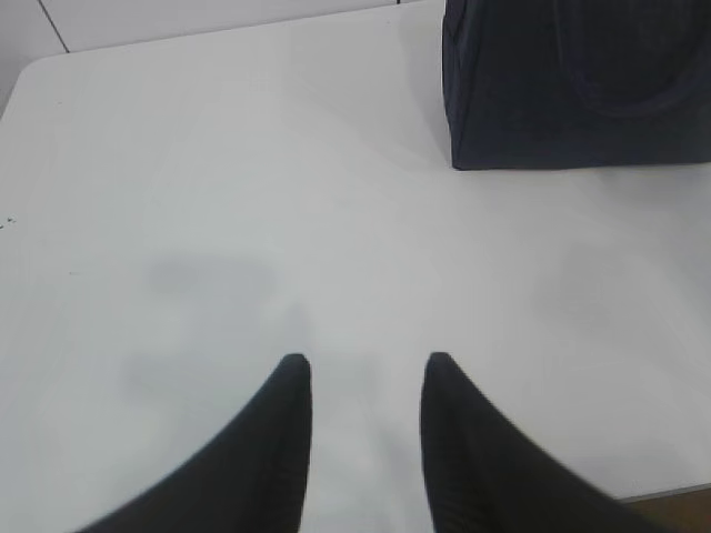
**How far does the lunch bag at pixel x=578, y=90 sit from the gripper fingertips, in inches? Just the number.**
10.2

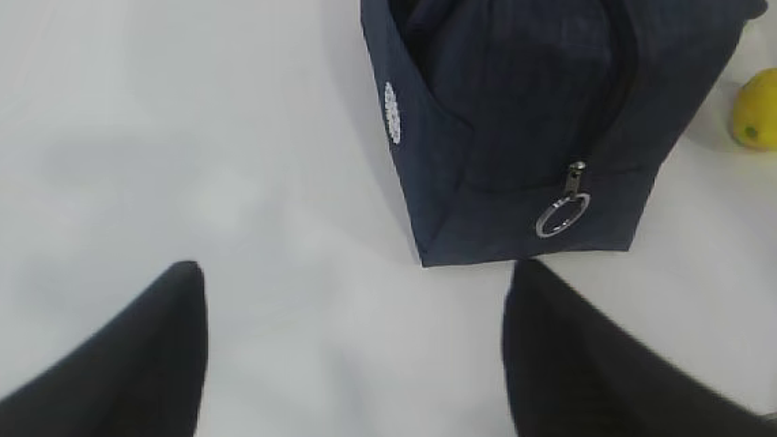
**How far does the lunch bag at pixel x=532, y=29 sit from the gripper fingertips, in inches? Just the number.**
6.2

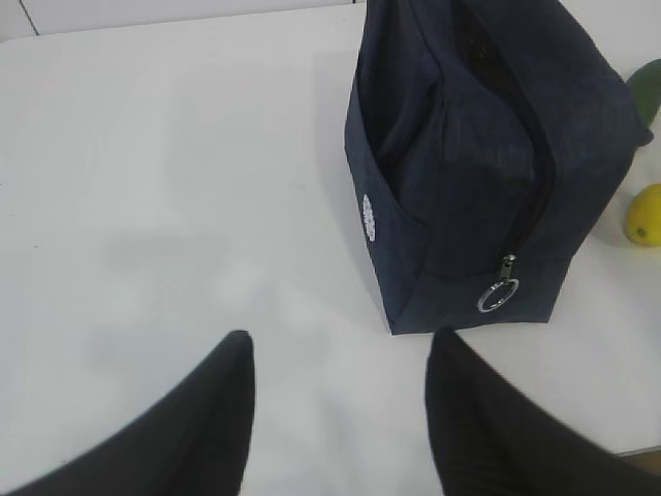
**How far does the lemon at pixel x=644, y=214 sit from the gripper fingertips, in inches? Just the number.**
14.6

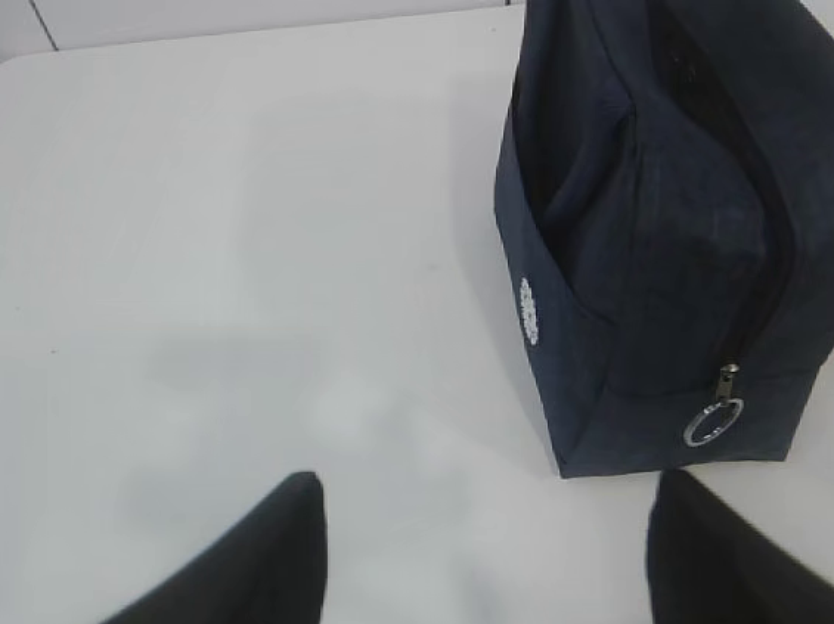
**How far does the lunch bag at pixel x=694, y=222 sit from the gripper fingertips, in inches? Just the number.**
6.3

